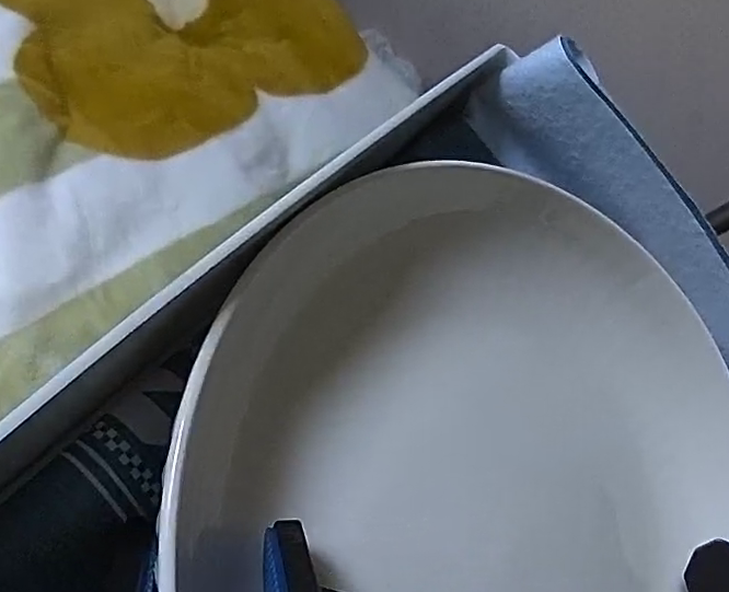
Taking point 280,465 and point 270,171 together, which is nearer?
point 280,465

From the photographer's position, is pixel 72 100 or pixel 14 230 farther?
pixel 72 100

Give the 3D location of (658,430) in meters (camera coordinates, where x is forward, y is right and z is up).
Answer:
(0.175, 0.084, -0.035)

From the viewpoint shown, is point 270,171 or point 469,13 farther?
point 469,13

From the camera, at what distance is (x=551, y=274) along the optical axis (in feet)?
0.55

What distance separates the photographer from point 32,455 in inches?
3.94

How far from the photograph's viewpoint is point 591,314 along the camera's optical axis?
0.562 feet

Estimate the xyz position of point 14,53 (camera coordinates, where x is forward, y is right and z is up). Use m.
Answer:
(0.340, -0.196, 0.150)

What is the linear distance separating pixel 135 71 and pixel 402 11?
319 mm

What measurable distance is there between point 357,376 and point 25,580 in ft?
0.25

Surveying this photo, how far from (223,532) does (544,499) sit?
0.283 ft

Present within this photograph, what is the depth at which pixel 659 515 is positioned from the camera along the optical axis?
17.0 centimetres

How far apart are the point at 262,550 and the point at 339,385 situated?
1.49 inches

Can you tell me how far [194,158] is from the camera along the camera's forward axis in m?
0.37

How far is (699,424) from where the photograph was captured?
0.17 metres

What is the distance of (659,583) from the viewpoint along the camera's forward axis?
164mm

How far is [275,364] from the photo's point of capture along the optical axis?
0.406 feet

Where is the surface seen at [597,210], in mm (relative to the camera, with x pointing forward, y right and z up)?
(170, 62, 23)

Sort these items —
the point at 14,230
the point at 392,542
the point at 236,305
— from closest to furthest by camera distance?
the point at 236,305 → the point at 392,542 → the point at 14,230

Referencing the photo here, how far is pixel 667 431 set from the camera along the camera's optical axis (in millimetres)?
175

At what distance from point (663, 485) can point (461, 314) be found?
8.1 centimetres

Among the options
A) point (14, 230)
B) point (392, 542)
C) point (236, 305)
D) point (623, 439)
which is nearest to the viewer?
point (236, 305)

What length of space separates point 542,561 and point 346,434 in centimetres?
6.3
